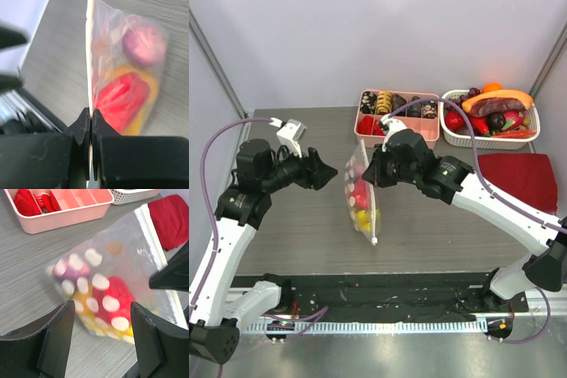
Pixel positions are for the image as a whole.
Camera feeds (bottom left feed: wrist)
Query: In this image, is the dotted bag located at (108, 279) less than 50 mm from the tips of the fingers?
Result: No.
